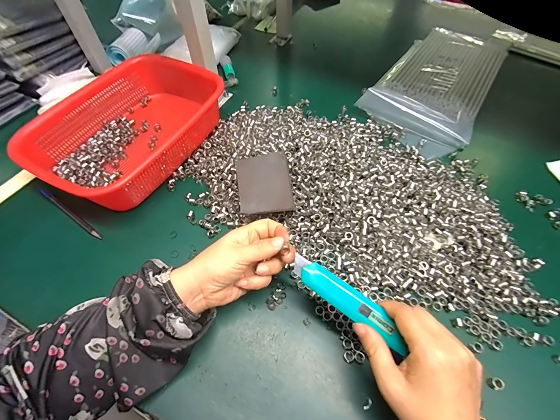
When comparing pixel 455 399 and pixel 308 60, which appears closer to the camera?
pixel 455 399

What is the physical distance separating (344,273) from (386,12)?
0.898m

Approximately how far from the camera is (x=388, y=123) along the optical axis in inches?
20.23

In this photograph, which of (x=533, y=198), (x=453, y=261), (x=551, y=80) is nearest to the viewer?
(x=453, y=261)

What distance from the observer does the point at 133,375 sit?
9.87 inches

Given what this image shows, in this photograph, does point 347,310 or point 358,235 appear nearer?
point 347,310

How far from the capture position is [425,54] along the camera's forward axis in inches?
23.62

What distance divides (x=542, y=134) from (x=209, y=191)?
629 mm

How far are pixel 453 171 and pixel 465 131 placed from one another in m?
0.101

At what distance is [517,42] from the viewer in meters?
0.716

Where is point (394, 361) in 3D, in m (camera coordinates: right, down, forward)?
(0.094, 0.124, 0.222)

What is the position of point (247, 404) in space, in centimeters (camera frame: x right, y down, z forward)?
(-3.2, 19.1, 26.7)

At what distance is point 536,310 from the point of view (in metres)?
0.315

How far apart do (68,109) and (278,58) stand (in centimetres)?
49.7

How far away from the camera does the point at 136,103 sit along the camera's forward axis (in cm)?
52.3

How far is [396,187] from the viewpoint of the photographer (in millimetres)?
386

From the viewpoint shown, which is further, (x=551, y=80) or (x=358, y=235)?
(x=551, y=80)

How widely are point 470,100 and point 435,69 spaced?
105mm

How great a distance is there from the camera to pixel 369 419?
0.259m

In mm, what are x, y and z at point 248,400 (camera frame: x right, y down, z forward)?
(-31, 188, 269)

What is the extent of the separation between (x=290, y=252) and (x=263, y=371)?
0.415 feet

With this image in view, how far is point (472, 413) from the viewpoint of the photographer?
198mm

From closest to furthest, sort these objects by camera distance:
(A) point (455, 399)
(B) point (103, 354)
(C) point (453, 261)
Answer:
(A) point (455, 399)
(B) point (103, 354)
(C) point (453, 261)
